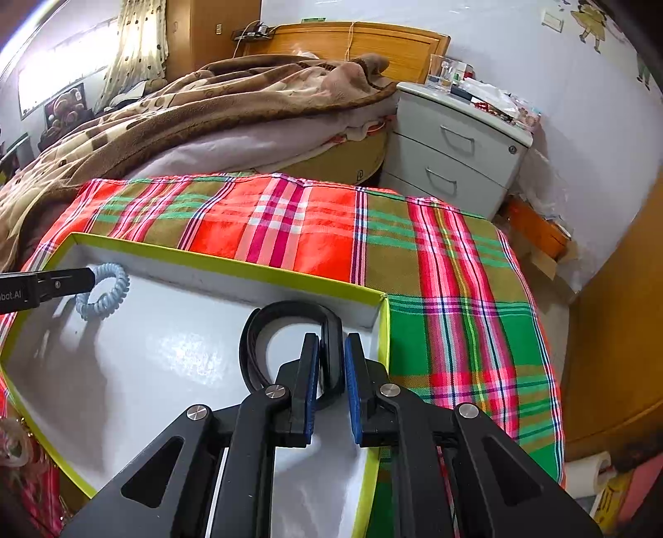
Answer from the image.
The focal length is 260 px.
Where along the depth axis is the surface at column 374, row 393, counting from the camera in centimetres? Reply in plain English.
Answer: From the viewpoint of this photo, the surface at column 374, row 393 is 7.2 cm away.
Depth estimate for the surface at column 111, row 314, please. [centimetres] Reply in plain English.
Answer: The camera sees the surface at column 111, row 314 at a depth of 13.3 cm.
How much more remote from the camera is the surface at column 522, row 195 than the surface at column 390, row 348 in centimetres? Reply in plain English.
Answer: The depth of the surface at column 522, row 195 exceeds that of the surface at column 390, row 348 by 55.1 cm.
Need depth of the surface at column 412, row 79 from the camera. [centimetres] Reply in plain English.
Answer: From the lens, the surface at column 412, row 79 is about 77.2 cm away.
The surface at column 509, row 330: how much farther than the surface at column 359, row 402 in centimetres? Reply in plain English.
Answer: Subtracting the depth of the surface at column 359, row 402 from that of the surface at column 509, row 330 gives 8.8 cm.
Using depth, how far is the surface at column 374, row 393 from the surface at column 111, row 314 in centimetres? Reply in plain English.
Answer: The real-world distance between the surface at column 374, row 393 and the surface at column 111, row 314 is approximately 18.2 cm.
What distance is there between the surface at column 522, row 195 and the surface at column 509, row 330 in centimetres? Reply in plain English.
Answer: From the surface at column 522, row 195 to the surface at column 509, row 330 it is 85.6 cm.
